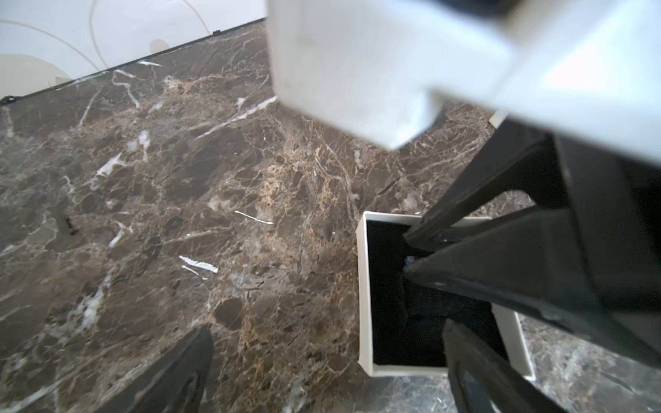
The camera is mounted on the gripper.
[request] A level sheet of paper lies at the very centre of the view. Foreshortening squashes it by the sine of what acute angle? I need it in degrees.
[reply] 66
